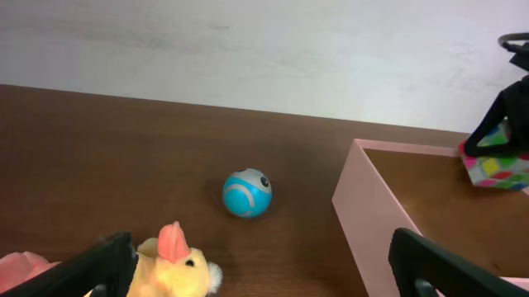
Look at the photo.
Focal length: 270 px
Prompt: Given the gripper's current pointing direction, how far ahead of the fingertips is the blue-striped ball?
Response: 17.5 centimeters along the approach axis.

Prompt: What's the depth to the multicoloured cube?
Response: That's 27.9 centimeters.

Prompt: For alignment with the blue-striped ball, is a rightward move of the end effector required?
Response: No

Prompt: Tell me whether the multicoloured cube is left or right of the end effector.
Response: Hmm, right.

